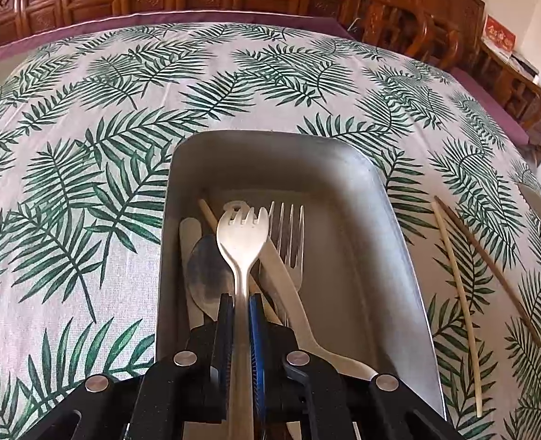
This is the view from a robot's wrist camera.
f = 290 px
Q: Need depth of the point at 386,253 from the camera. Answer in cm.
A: around 15.6 cm
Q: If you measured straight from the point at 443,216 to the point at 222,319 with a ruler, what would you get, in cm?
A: around 23.7 cm
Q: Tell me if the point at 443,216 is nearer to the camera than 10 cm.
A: nope
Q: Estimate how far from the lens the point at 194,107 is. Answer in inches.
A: around 10.5 in
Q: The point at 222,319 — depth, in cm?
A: around 9.9 cm
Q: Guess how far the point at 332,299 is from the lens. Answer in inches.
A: around 6.8 in
